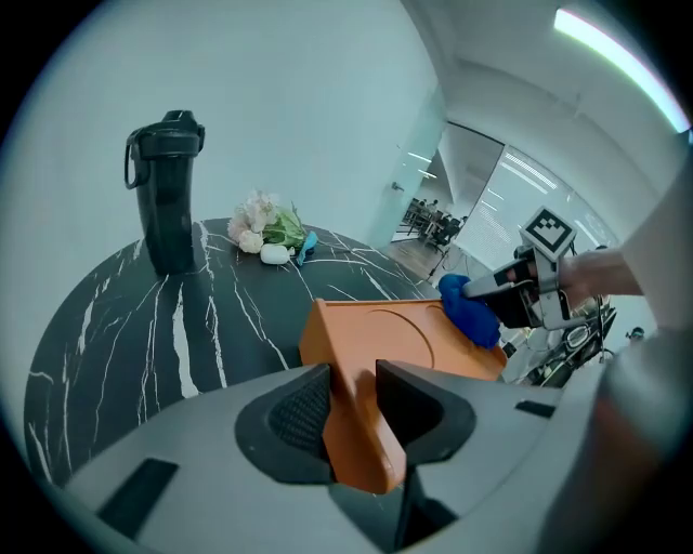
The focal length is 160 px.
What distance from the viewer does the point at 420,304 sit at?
202 millimetres

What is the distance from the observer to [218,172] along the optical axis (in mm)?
568

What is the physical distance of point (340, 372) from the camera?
10.5 centimetres

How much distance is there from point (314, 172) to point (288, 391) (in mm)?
1214

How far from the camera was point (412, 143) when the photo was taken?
1.487 m

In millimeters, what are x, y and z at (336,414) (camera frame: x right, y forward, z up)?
(-10, 102, -101)

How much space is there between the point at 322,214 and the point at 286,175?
462 mm

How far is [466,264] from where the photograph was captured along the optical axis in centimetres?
175.2

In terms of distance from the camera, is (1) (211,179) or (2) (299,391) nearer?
(2) (299,391)

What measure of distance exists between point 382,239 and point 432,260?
1843 mm

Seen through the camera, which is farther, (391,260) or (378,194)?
(378,194)

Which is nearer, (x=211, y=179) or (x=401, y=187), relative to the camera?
(x=211, y=179)

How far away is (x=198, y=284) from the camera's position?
182 millimetres

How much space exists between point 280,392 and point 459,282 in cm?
27.5

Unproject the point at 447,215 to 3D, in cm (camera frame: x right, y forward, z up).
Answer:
(248.4, 359.5, 163.5)

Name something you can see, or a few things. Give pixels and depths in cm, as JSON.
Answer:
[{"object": "box", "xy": [401, 337], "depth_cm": 14.8}]

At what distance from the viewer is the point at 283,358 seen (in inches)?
6.28

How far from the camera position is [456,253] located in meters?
1.799
